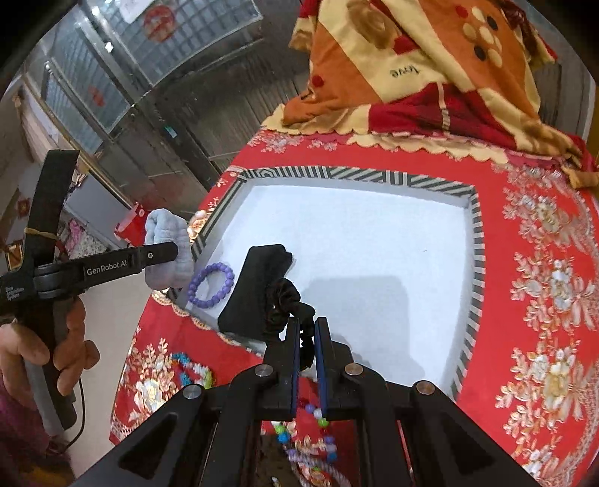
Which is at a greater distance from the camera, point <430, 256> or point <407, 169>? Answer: point <407, 169>
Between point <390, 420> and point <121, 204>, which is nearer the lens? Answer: point <390, 420>
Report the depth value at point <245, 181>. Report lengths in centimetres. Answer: 34.6
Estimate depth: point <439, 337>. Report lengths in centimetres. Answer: 17.2
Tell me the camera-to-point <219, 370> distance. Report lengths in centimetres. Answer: 22.8
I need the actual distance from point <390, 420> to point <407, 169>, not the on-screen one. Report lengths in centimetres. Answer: 31.4
